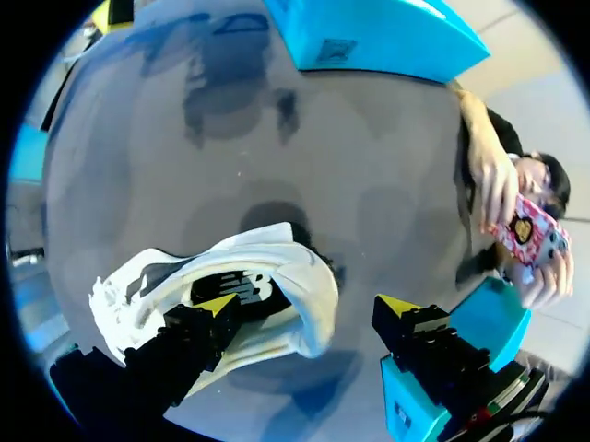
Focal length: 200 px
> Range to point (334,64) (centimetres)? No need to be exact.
approximately 18 cm
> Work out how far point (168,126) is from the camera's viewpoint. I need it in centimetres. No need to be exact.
approximately 16 cm
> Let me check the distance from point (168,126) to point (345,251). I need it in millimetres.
approximately 252 mm
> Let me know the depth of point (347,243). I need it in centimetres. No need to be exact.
approximately 20 cm
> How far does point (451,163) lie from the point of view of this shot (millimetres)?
approximately 233 mm
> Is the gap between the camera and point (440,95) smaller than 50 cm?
yes
